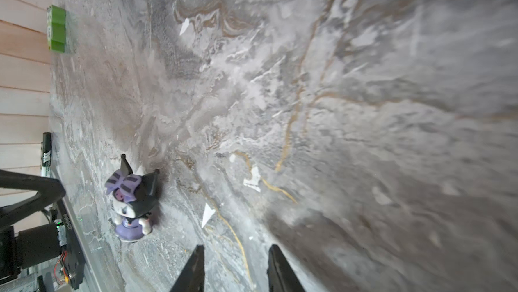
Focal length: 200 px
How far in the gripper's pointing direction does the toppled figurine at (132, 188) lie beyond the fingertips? Something like 6.1 cm.
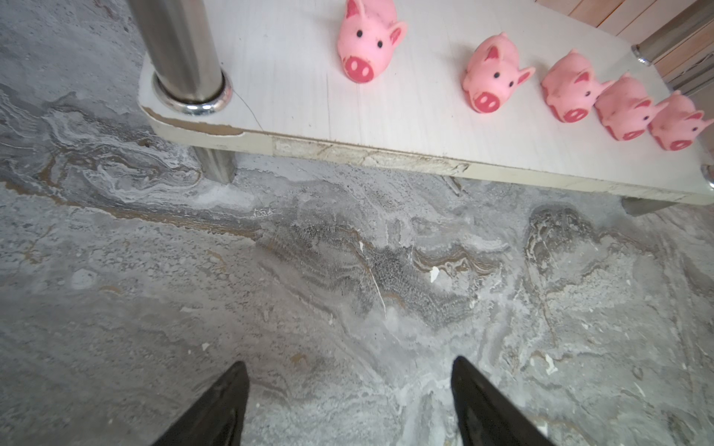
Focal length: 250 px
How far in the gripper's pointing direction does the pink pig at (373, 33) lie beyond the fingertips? Something like 9.0 cm.
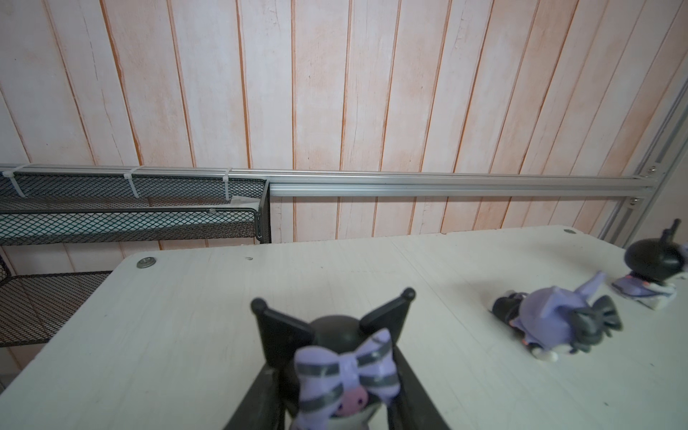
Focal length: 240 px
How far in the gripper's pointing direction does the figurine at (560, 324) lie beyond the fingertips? Something like 2.5 cm.
